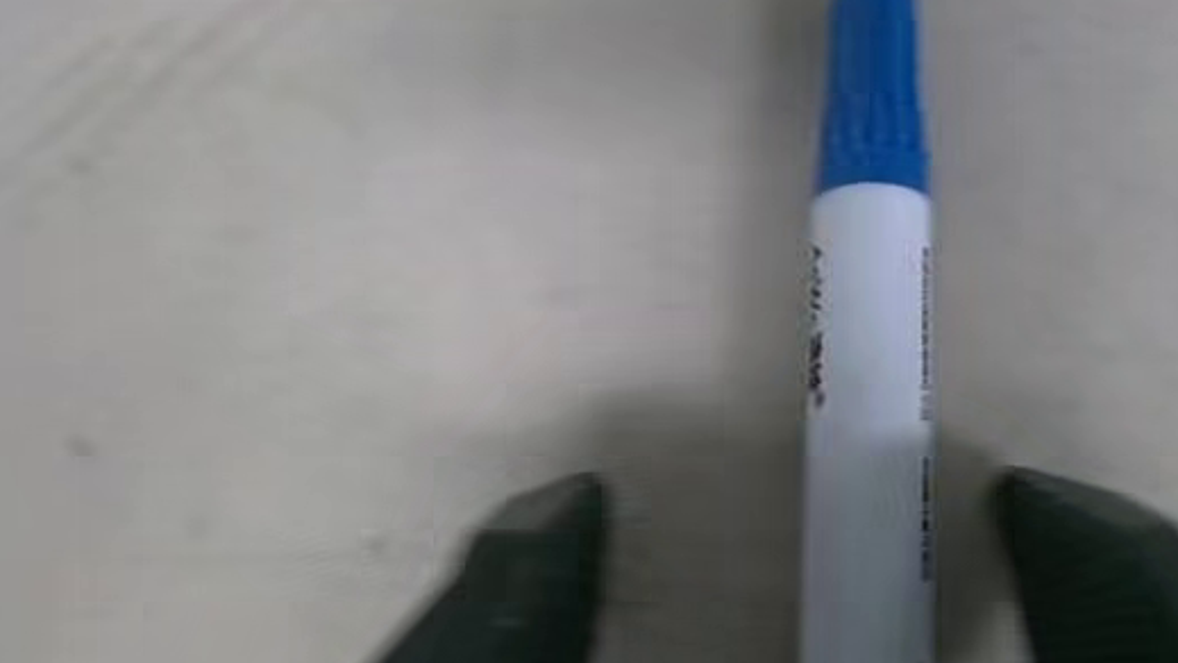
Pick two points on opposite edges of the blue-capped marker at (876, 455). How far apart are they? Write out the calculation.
Real span ≈ 1.4 cm
Endpoints: (805, 454), (934, 457)
Span in pixels = √((934 - 805)² + (457 - 454)²) = 129 px
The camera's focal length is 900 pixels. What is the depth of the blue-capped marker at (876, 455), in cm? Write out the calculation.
Depth = focal length · real span / span in pixels = 900 · 1.4 / 129 = 9.8 cm
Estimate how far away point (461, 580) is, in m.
0.076
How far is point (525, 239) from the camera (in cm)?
11.3
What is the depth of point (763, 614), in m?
0.105
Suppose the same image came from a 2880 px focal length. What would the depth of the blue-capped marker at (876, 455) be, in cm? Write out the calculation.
Depth = focal length · real span / span in pixels = 2880 · 1.4 / 129 = 31.3 cm
